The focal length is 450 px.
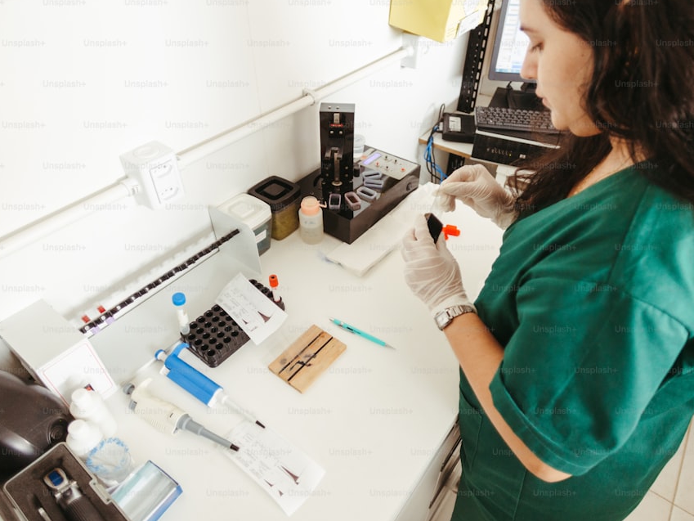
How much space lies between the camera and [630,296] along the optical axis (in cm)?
52

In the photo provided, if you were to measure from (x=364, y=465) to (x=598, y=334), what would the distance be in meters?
0.49

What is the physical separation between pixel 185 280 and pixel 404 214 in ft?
2.13

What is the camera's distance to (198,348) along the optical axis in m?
0.97

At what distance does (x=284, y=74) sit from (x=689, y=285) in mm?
990

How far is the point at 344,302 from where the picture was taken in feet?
3.66

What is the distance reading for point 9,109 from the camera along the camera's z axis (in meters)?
0.72

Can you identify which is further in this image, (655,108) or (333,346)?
(333,346)

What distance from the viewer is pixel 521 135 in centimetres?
166

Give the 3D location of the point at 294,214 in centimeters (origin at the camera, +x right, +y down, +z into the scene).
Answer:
(-15, -13, 128)

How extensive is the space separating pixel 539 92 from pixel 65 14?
2.54 feet

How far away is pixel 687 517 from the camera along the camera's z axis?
151 cm

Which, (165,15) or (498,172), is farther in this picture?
(498,172)

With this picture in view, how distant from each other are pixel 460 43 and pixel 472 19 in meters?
0.43

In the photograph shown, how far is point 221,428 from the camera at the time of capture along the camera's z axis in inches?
34.5

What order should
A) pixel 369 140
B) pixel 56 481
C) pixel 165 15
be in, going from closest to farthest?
pixel 56 481 → pixel 165 15 → pixel 369 140

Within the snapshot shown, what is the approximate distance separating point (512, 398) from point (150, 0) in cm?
91

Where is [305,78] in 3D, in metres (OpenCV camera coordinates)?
(-0.11, -0.50, 1.23)

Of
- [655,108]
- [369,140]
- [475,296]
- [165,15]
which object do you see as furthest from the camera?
[369,140]

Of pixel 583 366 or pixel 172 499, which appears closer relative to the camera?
pixel 583 366

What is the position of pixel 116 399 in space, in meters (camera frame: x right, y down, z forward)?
(-0.47, 0.28, 0.91)

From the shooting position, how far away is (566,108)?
0.67 m

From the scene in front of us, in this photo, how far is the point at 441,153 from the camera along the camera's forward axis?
2.20 meters
